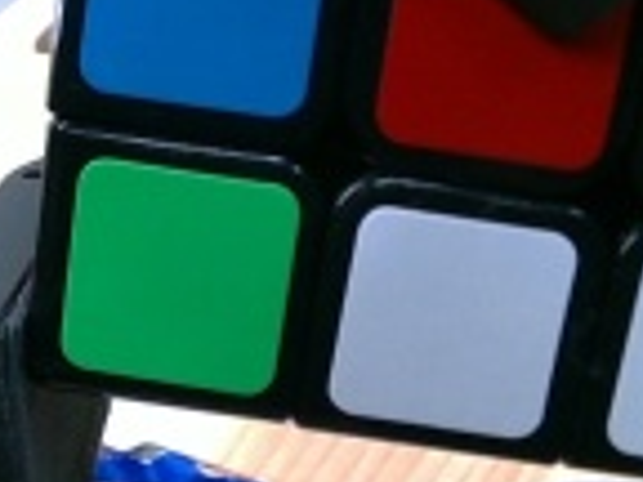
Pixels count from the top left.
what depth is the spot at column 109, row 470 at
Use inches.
Close to 8.1 in.
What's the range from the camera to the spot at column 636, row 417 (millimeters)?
Somewhere near 74 mm.
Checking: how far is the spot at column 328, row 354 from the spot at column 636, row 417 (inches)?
It comes to 0.9 in.
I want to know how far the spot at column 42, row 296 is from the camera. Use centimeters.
It's about 7.3 cm away.
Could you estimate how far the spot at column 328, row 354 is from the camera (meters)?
Its depth is about 0.074 m.
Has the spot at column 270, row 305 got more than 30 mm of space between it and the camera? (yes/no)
Yes.
